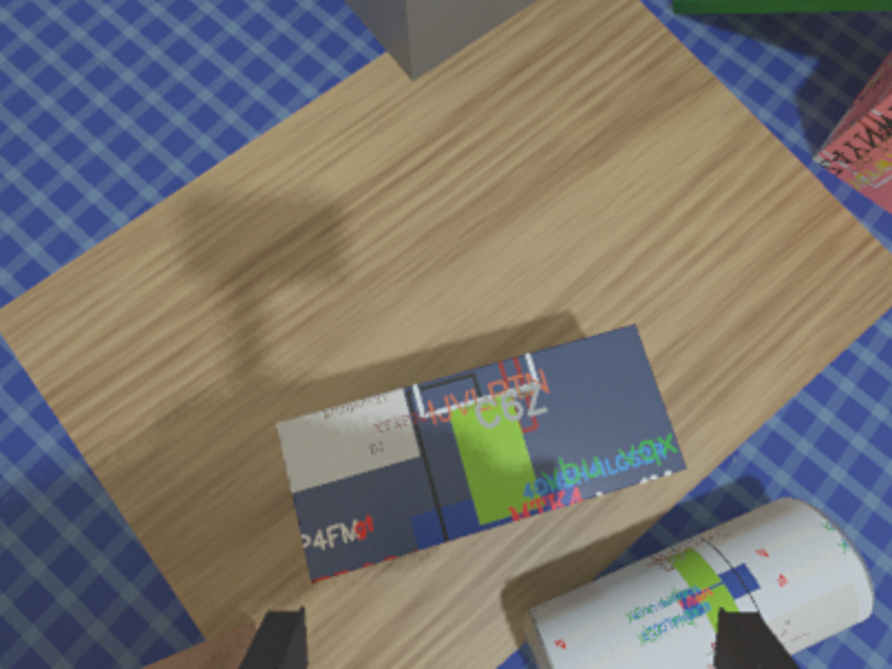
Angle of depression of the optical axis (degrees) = 77
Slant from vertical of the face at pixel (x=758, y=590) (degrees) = 74
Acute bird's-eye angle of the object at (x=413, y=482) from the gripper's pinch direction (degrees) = 16
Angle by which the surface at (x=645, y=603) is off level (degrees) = 43
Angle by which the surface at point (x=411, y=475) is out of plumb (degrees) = 90
